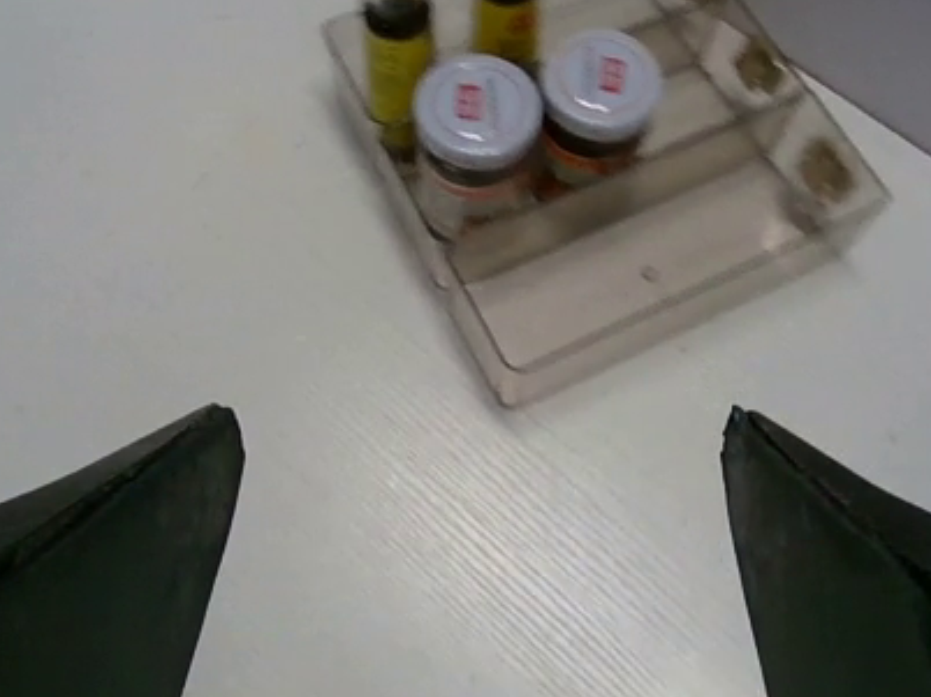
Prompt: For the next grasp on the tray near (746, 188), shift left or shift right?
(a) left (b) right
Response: b

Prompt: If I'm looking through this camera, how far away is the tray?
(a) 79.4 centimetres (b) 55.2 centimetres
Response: b

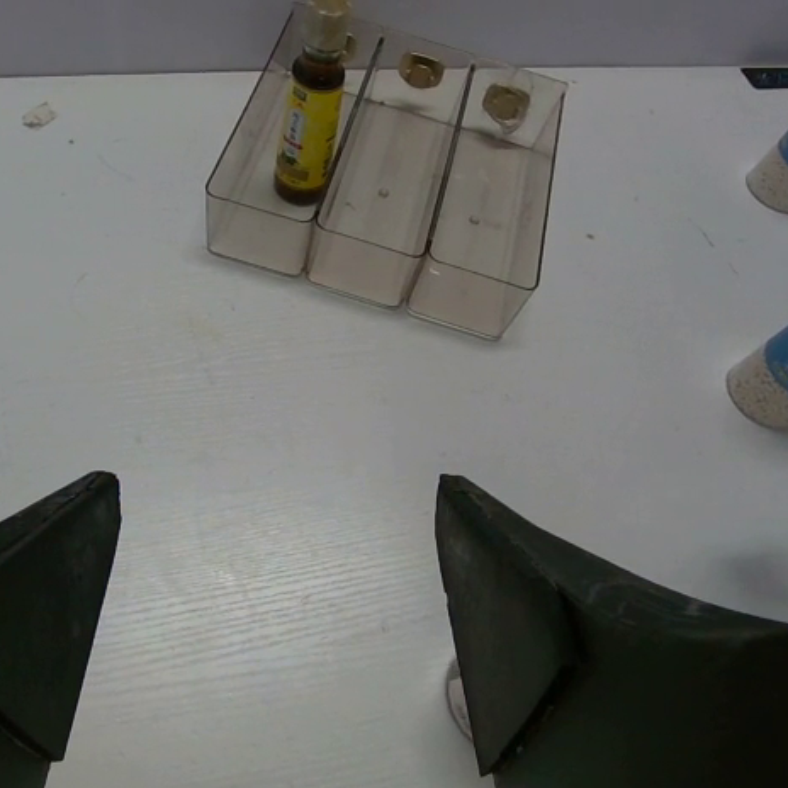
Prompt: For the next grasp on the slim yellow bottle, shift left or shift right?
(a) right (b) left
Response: a

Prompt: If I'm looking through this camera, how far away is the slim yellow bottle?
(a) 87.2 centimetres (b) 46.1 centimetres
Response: b

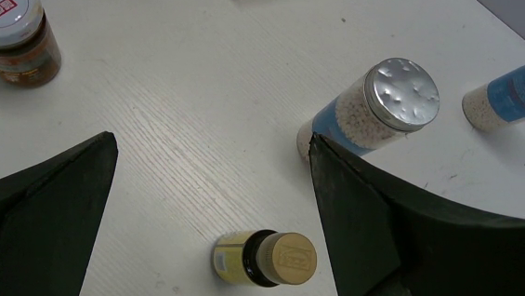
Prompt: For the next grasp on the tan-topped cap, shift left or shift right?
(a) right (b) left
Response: a

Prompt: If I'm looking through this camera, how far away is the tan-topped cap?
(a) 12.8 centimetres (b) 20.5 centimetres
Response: b

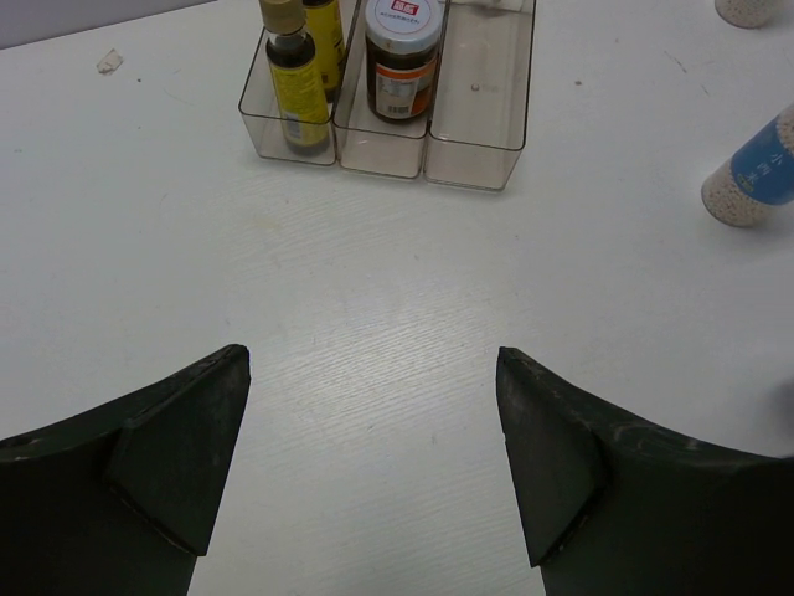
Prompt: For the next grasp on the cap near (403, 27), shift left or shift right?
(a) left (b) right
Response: b

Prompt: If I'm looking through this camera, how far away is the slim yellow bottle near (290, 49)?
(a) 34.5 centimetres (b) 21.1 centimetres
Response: a

